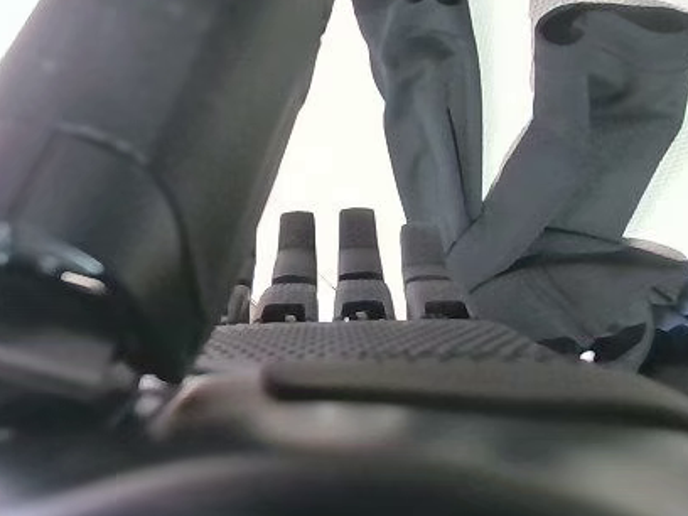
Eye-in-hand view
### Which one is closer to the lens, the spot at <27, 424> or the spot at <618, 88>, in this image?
the spot at <27, 424>

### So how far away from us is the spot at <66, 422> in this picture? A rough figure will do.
0.05 metres

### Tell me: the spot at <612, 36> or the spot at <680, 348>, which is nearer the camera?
the spot at <612, 36>

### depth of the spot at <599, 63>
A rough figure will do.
0.30 metres

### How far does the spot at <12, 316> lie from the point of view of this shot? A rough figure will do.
0.05 metres

